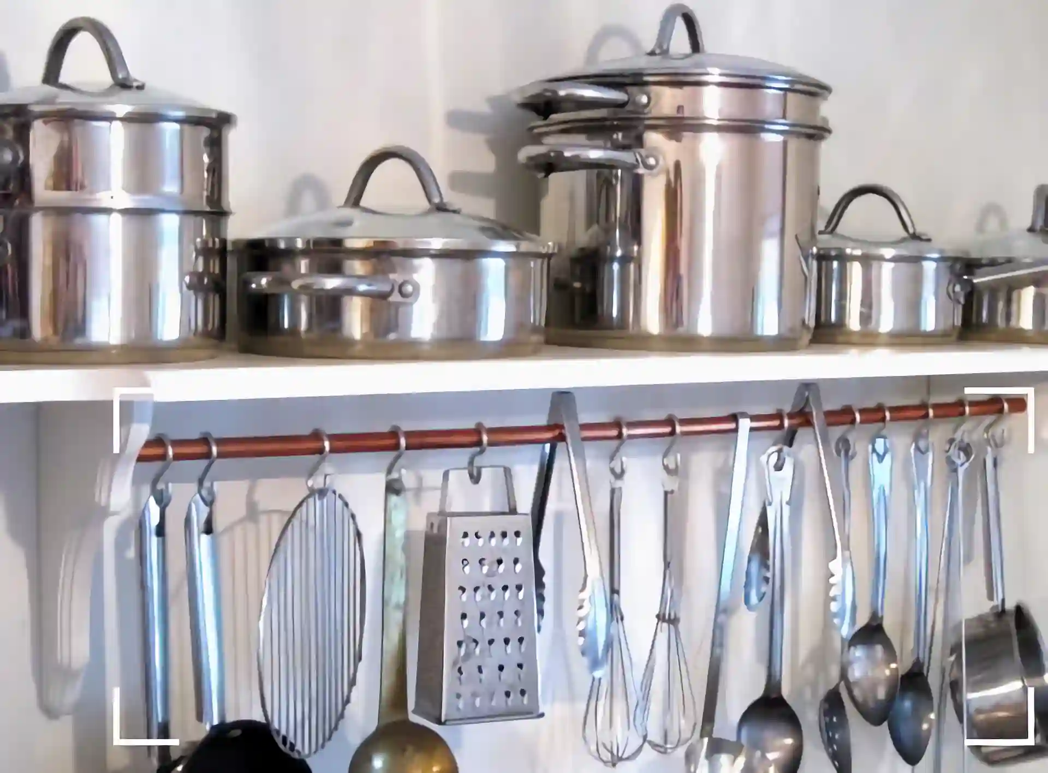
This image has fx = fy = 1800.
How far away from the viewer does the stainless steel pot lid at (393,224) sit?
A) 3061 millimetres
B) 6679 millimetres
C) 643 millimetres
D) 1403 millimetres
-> D) 1403 millimetres
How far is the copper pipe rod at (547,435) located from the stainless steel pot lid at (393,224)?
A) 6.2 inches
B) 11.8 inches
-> B) 11.8 inches
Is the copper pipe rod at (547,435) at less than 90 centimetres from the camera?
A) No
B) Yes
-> A) No
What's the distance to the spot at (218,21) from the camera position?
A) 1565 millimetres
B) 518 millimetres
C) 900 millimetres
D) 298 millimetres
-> A) 1565 millimetres
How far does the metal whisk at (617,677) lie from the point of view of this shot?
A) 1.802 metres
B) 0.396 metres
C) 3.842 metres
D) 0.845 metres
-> A) 1.802 metres
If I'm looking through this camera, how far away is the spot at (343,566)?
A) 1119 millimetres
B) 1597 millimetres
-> B) 1597 millimetres
